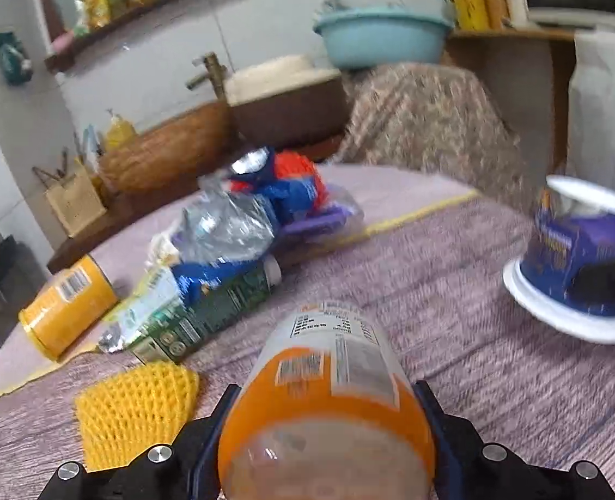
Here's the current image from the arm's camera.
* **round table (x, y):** (491, 373)
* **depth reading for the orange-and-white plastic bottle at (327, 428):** 64 millimetres.
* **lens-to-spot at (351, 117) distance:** 652 millimetres.
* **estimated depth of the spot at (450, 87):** 618 millimetres.
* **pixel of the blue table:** Blue table not found.
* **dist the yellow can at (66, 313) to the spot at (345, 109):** 601 millimetres.
